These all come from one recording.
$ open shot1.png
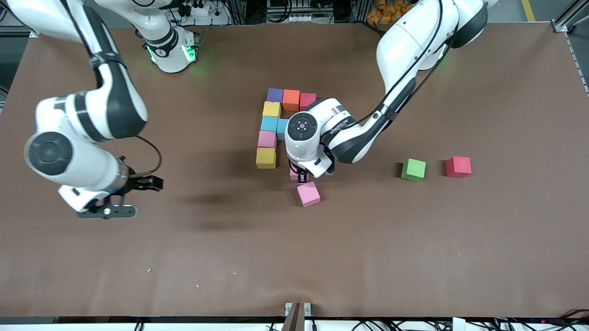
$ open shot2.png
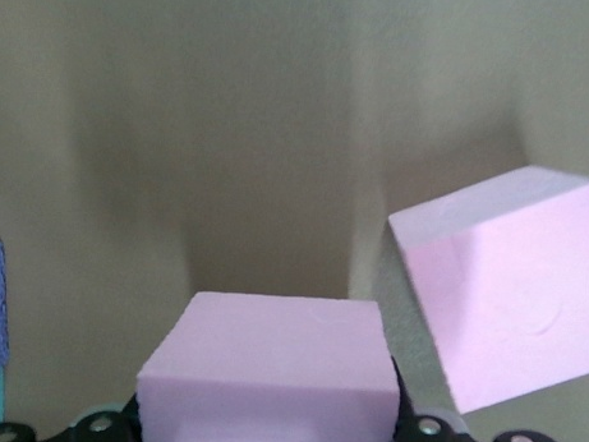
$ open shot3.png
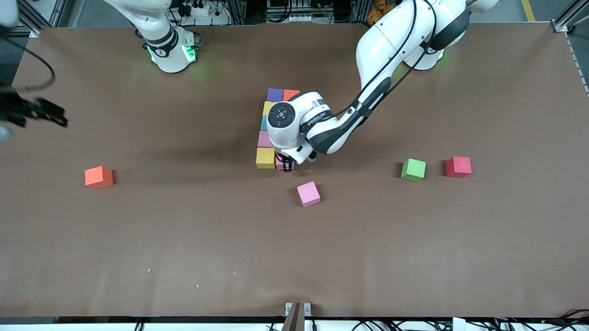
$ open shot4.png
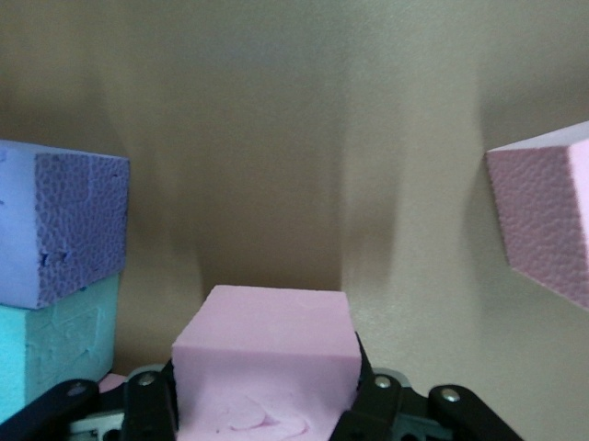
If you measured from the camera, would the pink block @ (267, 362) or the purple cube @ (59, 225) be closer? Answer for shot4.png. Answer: The closer one is the pink block.
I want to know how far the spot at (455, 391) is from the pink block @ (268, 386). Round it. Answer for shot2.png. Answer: I'd say 8 cm.
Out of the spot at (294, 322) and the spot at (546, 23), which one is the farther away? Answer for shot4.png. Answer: I'd go with the spot at (546, 23).
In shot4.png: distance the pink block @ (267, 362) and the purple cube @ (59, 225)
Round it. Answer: Roughly 10 cm.
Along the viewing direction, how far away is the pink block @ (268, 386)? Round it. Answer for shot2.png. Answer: The depth is 11 cm.
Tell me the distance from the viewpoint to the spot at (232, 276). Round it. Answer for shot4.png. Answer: I'd estimate 19 cm.
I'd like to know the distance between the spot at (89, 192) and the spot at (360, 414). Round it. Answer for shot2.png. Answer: They're about 16 cm apart.
